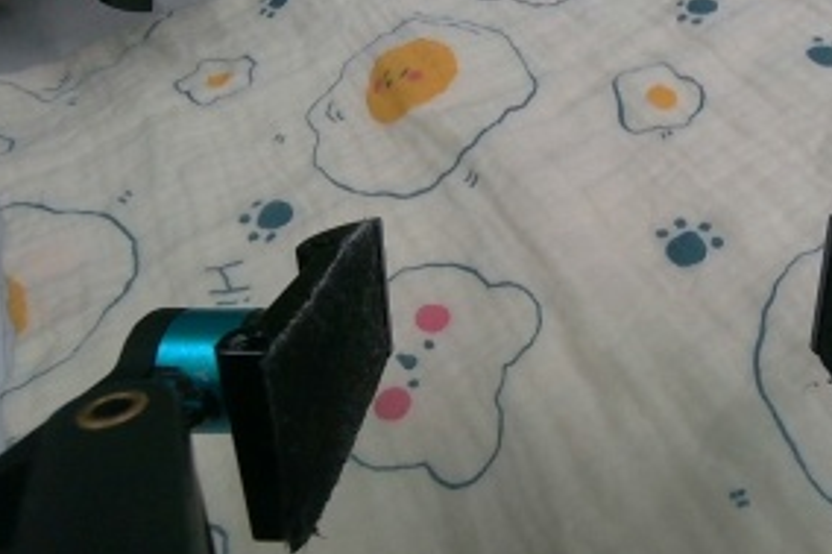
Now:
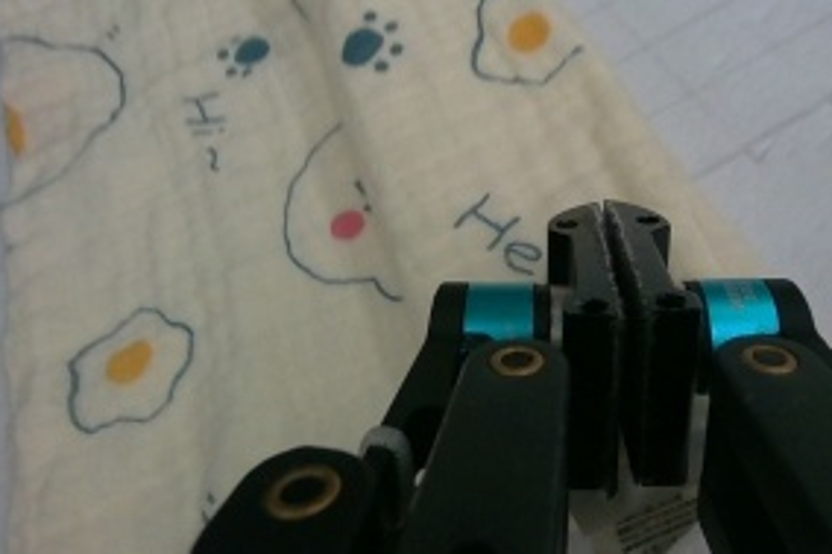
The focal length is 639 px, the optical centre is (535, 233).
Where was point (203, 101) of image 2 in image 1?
[227, 269]
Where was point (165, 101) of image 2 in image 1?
[184, 269]
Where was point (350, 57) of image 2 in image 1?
moved
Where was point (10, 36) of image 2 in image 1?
[11, 202]
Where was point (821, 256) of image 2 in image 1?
out of view
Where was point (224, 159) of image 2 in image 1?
hidden
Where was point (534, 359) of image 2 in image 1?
on the gripper
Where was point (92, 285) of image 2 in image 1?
hidden
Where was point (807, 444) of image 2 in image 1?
on the gripper
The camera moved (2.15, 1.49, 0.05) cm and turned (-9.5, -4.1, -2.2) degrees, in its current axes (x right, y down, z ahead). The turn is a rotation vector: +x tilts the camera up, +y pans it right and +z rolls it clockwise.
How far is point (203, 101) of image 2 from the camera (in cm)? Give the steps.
In image 1: (227, 269)
Lens distortion: small
Corrected for the turn = (227, 269) rotated by (9.5, 4.1, 2.2) degrees = (281, 153)
Parallax in x = 281 - 203 = 78 px
Pixels from centre = 281 - 535 = -254 px
Depth = (focal length · move right - pixels from centre · move ahead) / parallax = (639 · 2.15 - (-254) · 0.05) / 78 = (1373.85 - (-12.7)) / 78 = 1386.55 / 78 = 17.8 cm
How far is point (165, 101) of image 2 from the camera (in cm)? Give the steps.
In image 1: (184, 269)
Lens distortion: small
Corrected for the turn = (184, 269) rotated by (9.5, 4.1, 2.2) degrees = (240, 151)
Parallax in x = 240 - 165 = 75 px
Pixels from centre = 240 - 535 = -295 px
Depth = (focal length · move right - pixels from centre · move ahead) / parallax = (639 · 2.15 - (-295) · 0.05) / 75 = (1373.85 - (-14.75)) / 75 = 1388.6 / 75 = 18.5 cm
